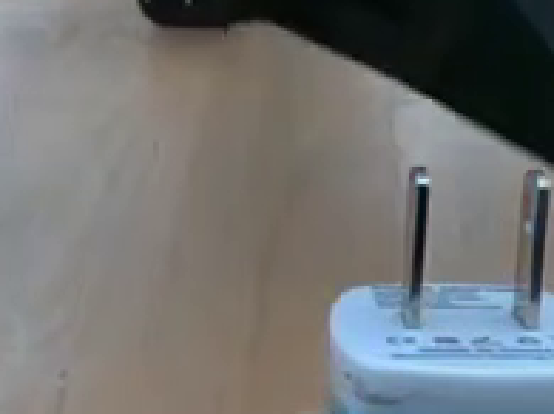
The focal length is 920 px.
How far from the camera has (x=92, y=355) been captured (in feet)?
0.533

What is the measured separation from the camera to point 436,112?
0.746 feet

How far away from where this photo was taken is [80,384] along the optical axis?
0.156 meters

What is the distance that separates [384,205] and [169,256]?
0.151ft

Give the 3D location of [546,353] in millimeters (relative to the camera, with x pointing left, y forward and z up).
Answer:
(-26, 87, -14)

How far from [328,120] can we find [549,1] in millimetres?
95

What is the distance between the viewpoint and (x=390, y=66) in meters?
0.163

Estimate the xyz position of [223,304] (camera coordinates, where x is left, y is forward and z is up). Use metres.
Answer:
(0.010, 0.171, -0.018)

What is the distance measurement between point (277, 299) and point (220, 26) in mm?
136

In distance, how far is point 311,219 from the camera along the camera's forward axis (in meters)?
0.193

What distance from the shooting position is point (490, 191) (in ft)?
0.637

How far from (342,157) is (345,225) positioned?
0.095 feet

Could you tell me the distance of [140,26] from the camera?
29.7 centimetres

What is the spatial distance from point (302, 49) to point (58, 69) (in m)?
0.070

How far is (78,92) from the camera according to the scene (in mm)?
259

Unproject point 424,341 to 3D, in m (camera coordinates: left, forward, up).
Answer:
(-0.015, 0.089, -0.013)

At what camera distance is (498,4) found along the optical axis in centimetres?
13.9

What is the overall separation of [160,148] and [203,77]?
0.040 meters
